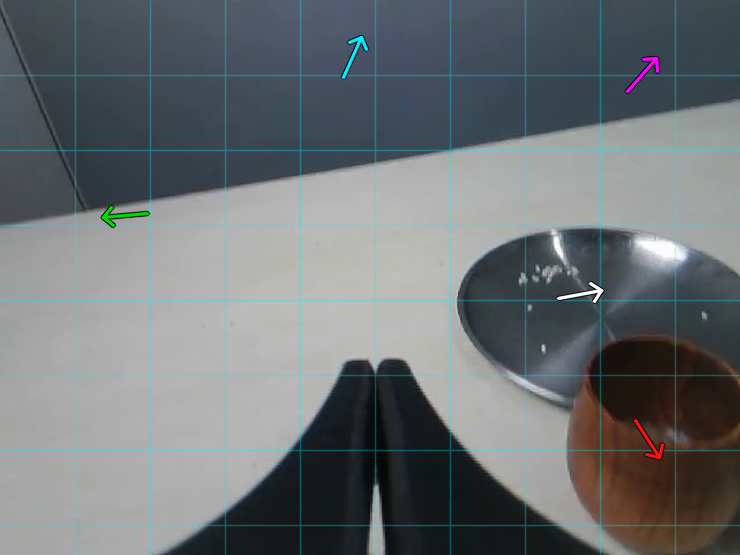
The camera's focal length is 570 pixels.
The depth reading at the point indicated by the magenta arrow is 89.8 cm.
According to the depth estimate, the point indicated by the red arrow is 22.6 cm from the camera.
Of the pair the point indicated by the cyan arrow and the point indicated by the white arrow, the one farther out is the point indicated by the cyan arrow.
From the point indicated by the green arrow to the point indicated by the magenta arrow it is 83.1 cm.
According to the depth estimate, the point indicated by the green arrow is 63.8 cm from the camera.
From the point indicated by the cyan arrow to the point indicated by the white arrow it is 55.5 cm.
